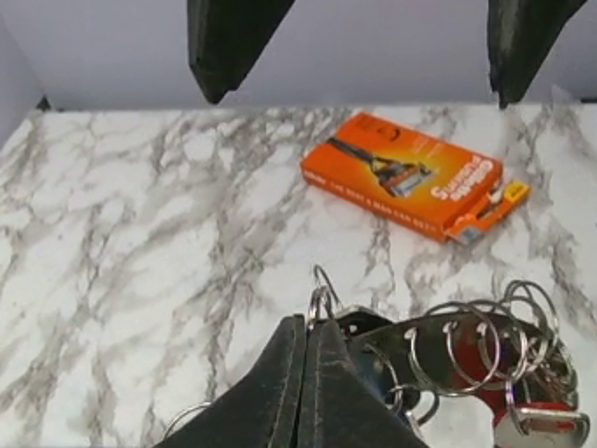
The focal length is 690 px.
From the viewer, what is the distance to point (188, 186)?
0.743m

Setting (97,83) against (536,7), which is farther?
(97,83)

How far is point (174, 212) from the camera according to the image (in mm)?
715

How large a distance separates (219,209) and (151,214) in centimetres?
7.4

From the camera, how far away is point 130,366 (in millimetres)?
578

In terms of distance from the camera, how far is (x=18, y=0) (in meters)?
0.868

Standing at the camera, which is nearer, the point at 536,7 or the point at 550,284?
the point at 536,7

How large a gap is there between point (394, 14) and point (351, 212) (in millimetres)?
241

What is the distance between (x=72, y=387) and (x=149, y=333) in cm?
7.6

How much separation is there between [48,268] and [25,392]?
147mm

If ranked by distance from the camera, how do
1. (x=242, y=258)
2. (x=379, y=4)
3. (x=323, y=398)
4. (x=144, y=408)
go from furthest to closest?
1. (x=379, y=4)
2. (x=242, y=258)
3. (x=144, y=408)
4. (x=323, y=398)

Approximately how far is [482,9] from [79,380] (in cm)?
54.0

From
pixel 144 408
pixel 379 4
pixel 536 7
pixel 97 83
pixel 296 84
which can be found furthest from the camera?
pixel 97 83

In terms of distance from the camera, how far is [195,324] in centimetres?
59.8

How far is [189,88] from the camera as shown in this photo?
90.1 centimetres

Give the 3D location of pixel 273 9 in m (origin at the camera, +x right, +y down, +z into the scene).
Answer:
(-0.006, -0.056, 0.181)

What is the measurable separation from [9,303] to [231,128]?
306 mm

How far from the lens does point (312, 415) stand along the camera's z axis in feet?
0.298

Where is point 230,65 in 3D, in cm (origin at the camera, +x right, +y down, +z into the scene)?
(-1.6, -3.8, 16.6)

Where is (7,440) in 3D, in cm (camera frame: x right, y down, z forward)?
(-23.0, 17.1, 54.8)

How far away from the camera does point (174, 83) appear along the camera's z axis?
902 millimetres

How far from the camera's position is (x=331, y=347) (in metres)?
0.124

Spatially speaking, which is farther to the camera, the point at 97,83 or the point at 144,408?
the point at 97,83
